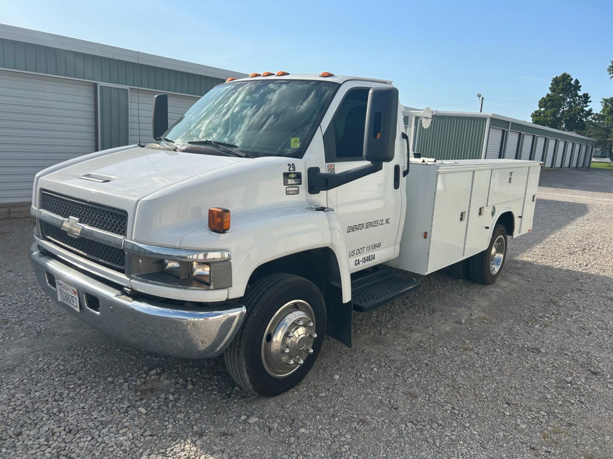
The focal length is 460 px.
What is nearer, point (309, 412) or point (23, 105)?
point (309, 412)

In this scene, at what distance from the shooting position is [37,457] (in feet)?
8.73

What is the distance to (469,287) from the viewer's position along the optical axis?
6.36 meters

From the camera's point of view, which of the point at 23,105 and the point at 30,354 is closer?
the point at 30,354

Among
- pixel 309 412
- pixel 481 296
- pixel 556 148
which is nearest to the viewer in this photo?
pixel 309 412

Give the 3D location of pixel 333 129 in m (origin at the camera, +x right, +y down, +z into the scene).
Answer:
(0.22, -0.80, 3.69)

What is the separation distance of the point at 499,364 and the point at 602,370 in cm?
93

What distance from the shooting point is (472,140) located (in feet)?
80.6

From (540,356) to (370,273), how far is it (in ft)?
5.87

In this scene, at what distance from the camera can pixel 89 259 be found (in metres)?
3.20

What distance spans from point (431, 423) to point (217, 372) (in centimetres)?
168

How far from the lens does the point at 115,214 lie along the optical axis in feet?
9.55

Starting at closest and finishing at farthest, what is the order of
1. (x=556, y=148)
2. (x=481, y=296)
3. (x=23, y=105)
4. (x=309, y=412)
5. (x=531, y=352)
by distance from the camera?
(x=309, y=412), (x=531, y=352), (x=481, y=296), (x=23, y=105), (x=556, y=148)

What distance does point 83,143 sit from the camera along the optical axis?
10414 mm

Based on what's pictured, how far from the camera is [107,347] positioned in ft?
13.1

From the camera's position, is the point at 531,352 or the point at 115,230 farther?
the point at 531,352

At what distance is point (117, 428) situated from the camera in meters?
2.96

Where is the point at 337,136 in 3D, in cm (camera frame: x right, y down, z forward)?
(25, -76, 375)

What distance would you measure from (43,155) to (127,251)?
8708 mm

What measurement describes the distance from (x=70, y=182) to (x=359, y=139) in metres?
2.27

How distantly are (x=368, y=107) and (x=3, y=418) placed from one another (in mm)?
3195

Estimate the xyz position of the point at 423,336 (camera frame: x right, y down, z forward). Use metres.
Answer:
(1.20, 1.09, 4.70)

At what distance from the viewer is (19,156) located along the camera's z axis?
31.5 feet
